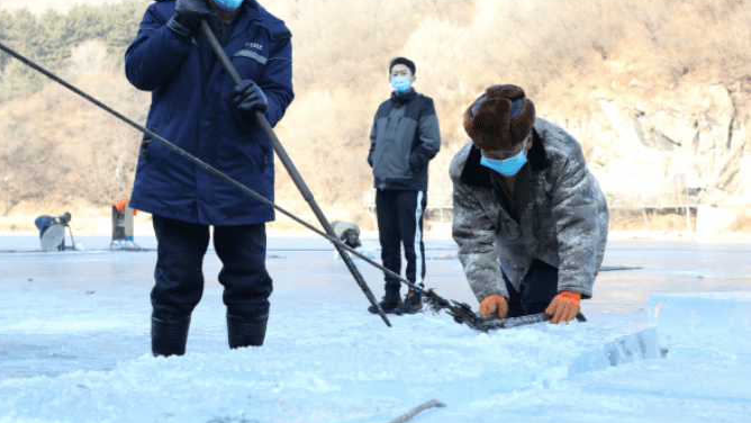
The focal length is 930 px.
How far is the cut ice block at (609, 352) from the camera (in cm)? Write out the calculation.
Opposite edges: (568, 364), (658, 345)
Actual size ≈ 32.8 cm
Size in pixels = √((658 − 568)² + (364 − 345)²) = 92 px
Depth = focal length × actual size ÷ size in pixels = 930 × 32.8 ÷ 92 = 331.6 cm
